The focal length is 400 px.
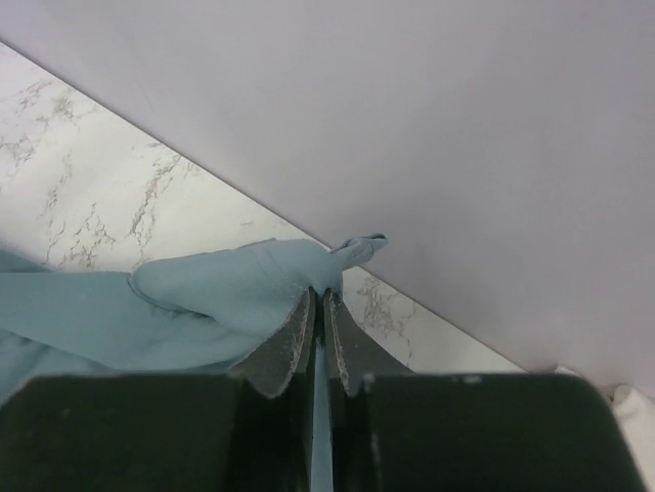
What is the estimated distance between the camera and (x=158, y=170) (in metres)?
0.431

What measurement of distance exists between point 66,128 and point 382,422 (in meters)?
0.538

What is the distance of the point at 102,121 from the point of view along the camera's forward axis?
0.458 meters

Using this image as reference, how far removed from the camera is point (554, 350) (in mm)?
299

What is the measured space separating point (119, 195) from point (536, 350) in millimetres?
418

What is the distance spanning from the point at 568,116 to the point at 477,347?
0.806ft

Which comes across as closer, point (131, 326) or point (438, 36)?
point (438, 36)

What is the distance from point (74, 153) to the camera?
0.437 m

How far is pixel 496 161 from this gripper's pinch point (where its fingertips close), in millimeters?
121

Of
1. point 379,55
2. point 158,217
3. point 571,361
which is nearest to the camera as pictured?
point 379,55

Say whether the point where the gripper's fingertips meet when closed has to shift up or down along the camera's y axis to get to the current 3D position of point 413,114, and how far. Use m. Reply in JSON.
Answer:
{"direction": "up", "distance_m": 0.090}

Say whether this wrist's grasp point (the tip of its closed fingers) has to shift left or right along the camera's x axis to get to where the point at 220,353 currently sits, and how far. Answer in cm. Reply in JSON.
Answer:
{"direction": "left", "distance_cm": 8.4}

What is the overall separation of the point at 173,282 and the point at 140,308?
53 mm

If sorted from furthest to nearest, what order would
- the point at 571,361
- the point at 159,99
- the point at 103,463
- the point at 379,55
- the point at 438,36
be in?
the point at 159,99, the point at 571,361, the point at 379,55, the point at 438,36, the point at 103,463

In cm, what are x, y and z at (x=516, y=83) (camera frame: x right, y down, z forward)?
(7.9, -6.8, 16.5)

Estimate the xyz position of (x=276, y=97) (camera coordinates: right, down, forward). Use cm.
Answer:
(-3.3, -10.0, 26.9)

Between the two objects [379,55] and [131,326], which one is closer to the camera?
[379,55]

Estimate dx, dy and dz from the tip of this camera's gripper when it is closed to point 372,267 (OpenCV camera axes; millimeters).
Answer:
(46, -2, 229)

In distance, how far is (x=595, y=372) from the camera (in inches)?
11.40

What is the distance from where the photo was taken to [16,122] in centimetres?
45.3

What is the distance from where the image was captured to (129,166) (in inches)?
16.98

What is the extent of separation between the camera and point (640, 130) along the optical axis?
0.151m

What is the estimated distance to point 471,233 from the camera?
256mm

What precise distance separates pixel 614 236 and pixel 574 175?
1.57 inches

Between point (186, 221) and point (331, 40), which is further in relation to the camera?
point (186, 221)

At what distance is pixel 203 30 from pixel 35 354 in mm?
292

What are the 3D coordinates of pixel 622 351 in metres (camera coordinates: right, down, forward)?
(0.190, 0.067, 0.253)
